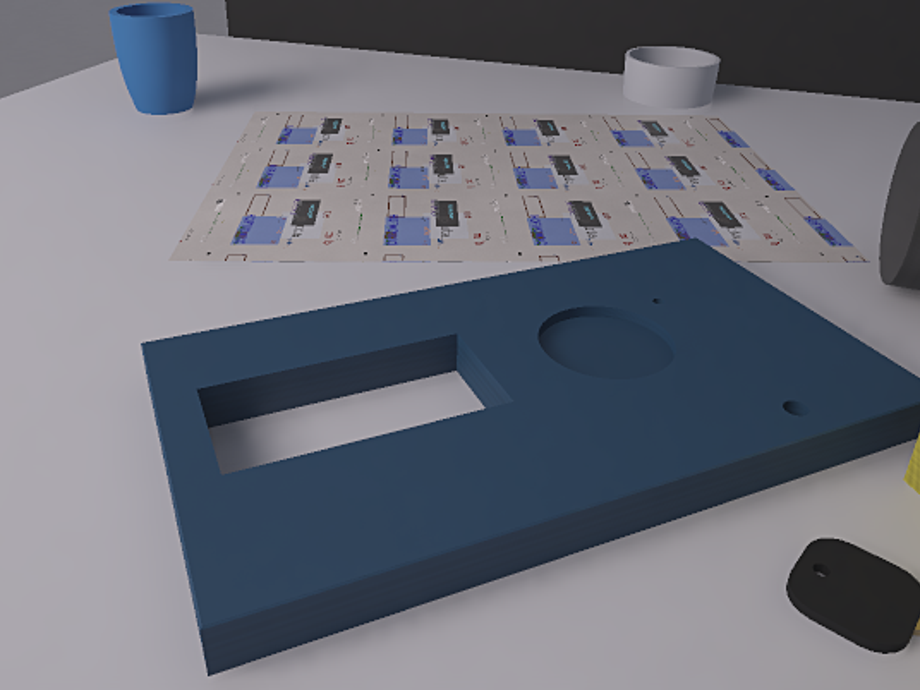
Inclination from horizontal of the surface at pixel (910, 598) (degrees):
0
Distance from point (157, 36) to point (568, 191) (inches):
10
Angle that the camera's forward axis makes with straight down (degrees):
58
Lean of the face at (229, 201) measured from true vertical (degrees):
90
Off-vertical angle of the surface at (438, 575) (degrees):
0
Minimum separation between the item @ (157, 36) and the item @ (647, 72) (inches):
11
